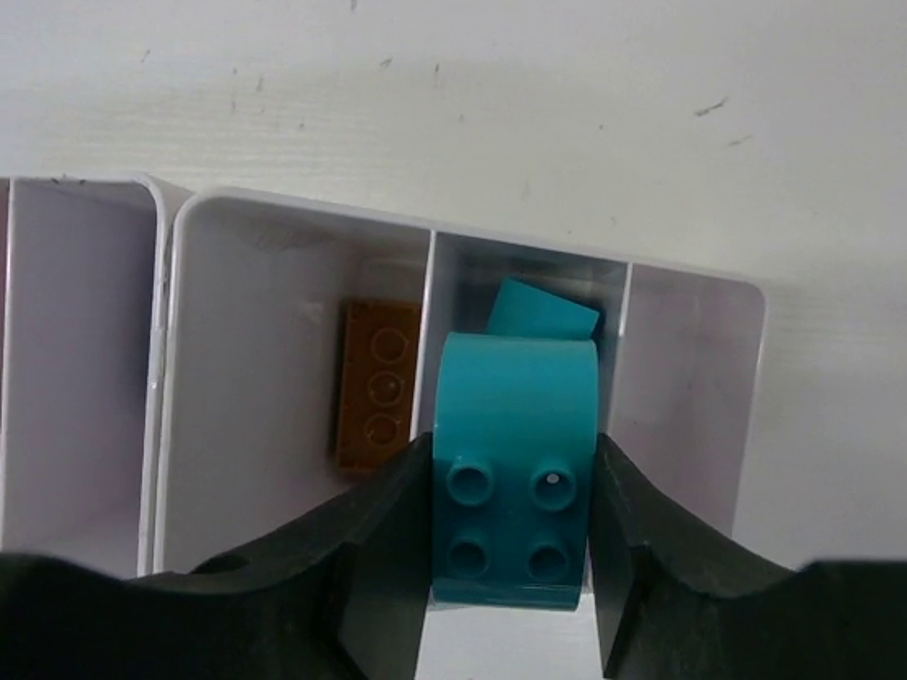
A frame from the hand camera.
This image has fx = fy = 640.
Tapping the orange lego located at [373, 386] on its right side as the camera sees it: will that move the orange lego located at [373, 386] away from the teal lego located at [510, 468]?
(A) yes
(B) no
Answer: (A) yes
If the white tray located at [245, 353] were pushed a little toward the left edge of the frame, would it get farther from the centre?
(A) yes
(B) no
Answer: (A) yes
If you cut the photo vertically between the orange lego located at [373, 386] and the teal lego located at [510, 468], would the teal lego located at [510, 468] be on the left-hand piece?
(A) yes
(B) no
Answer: (B) no
